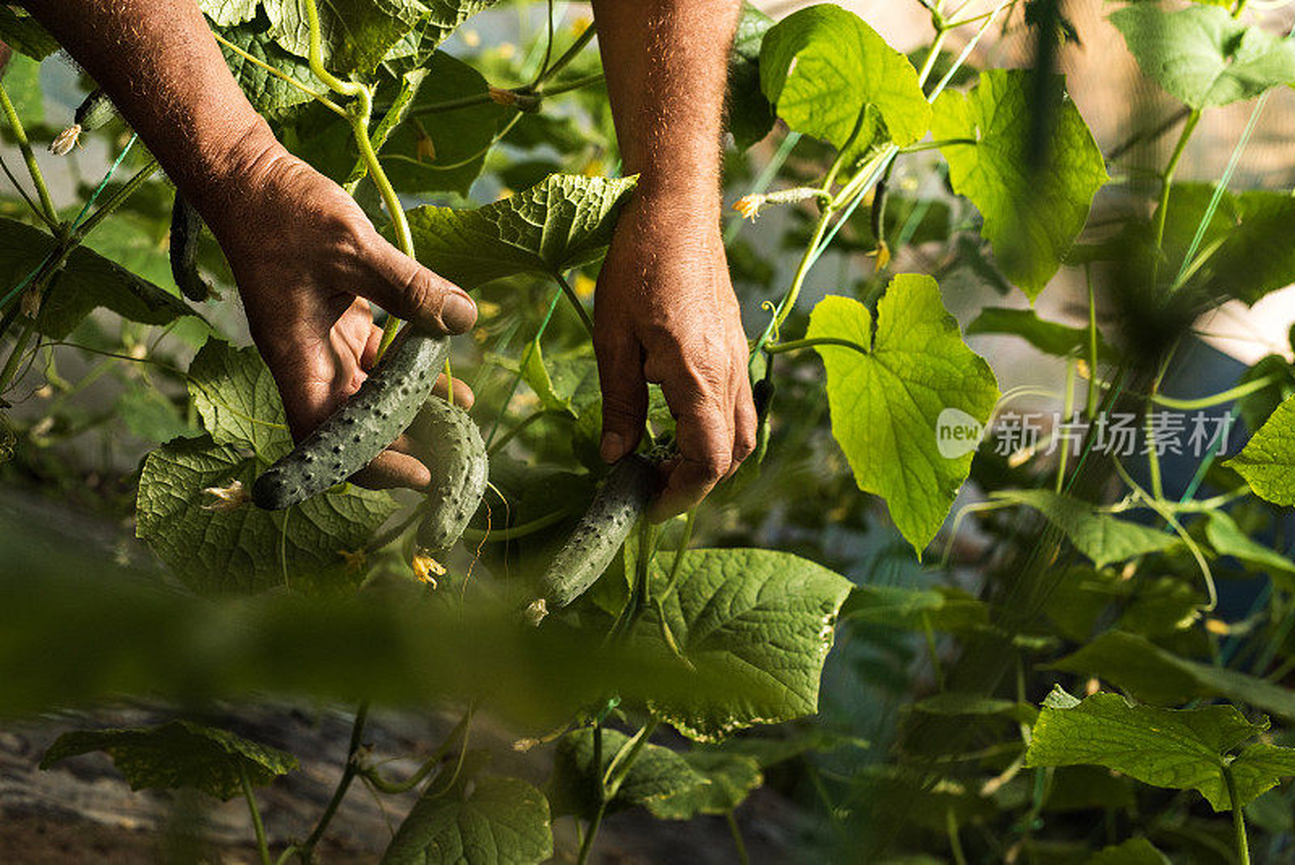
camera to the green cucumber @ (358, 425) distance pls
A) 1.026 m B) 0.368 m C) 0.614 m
C) 0.614 m

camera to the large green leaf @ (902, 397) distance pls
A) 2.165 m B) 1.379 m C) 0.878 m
C) 0.878 m

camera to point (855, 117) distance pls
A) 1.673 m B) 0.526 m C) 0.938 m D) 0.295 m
C) 0.938 m

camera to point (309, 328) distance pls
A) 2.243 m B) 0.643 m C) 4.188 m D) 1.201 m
B) 0.643 m

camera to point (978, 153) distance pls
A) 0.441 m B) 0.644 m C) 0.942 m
C) 0.942 m

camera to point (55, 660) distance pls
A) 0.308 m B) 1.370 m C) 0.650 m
A) 0.308 m

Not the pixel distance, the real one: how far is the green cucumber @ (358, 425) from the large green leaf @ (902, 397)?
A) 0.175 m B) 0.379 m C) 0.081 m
B) 0.379 m

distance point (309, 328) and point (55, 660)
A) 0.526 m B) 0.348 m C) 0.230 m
B) 0.348 m

